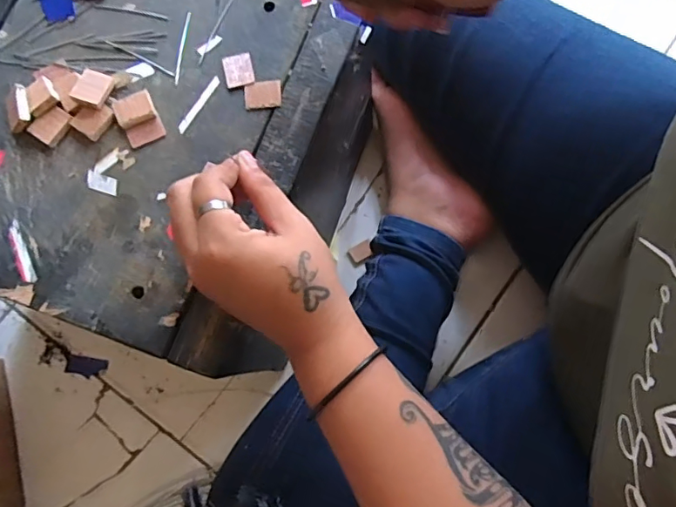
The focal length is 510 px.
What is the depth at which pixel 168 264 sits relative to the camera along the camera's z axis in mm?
336

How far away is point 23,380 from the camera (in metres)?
0.55

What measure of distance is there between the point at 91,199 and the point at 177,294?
8.9 cm

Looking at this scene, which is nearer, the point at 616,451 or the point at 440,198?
the point at 616,451

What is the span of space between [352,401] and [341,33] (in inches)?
9.71

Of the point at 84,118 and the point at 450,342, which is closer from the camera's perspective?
the point at 84,118

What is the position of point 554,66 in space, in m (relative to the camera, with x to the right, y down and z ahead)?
(0.174, -0.150, 0.397)

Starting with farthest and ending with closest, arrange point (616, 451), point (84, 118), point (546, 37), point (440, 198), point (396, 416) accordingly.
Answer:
point (440, 198), point (546, 37), point (84, 118), point (396, 416), point (616, 451)

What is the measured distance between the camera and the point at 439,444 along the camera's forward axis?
26.3 centimetres

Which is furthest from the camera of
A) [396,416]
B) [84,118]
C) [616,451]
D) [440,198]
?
[440,198]

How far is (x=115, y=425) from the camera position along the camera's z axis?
1.734ft

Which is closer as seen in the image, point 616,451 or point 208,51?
point 616,451

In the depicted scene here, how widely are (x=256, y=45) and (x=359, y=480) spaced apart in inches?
11.29

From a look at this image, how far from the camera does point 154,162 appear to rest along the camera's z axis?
1.149 feet

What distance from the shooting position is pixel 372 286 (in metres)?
0.46

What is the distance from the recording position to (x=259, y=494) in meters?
0.35

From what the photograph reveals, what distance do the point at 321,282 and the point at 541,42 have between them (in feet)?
0.93

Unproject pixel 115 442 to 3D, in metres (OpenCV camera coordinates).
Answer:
(-0.218, 0.187, 0.524)

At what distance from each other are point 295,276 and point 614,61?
12.26 inches

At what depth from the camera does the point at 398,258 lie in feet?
1.53

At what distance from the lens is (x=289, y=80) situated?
0.35m

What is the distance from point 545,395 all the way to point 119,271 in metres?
0.30

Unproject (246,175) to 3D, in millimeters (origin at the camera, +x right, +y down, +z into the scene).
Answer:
(-52, -45, 297)
